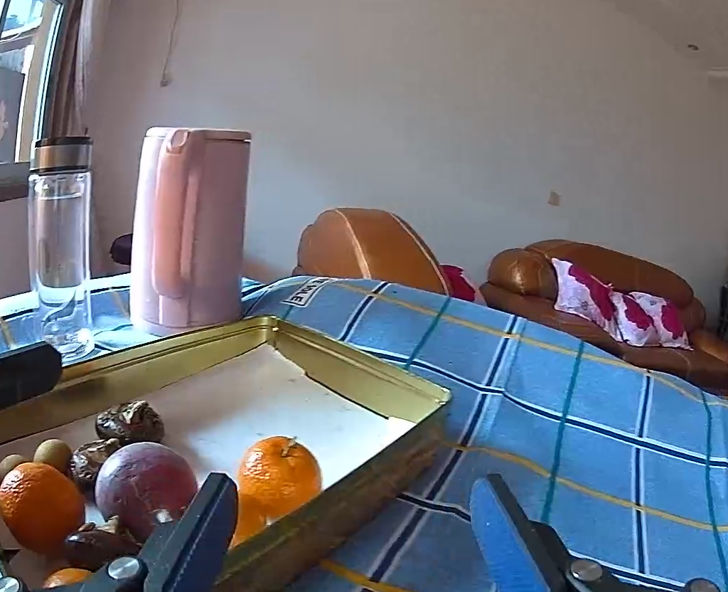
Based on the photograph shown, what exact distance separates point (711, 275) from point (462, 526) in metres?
4.293

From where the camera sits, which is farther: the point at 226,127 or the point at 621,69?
the point at 621,69

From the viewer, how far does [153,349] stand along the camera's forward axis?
0.989ft

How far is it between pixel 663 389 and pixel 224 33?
2.621 metres

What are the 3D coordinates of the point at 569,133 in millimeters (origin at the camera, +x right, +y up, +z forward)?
(1395, 1163, 2626)

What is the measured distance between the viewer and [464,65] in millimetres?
2398

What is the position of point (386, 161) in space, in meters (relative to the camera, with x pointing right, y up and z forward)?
(0.134, 0.799, 2.508)

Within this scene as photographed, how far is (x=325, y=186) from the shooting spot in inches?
98.16

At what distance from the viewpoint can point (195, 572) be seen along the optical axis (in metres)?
0.070

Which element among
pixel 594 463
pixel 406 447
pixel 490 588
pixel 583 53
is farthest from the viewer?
pixel 583 53

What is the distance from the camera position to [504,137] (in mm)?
2571

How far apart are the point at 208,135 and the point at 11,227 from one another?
1.560 m

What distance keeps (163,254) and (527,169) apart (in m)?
2.725

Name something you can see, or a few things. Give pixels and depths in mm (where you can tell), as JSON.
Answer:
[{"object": "pink kettle", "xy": [191, 233], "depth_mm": 410}, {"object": "clear water bottle", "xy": [60, 247]}, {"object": "purple passion fruit", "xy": [145, 486], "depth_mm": 161}, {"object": "gold metal tray", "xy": [348, 368], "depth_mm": 353}]

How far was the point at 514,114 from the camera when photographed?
2.537 meters

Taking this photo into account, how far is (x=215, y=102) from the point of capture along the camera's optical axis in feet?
7.309

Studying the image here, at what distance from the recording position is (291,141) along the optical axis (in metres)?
2.381

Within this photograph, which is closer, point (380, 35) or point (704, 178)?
point (380, 35)
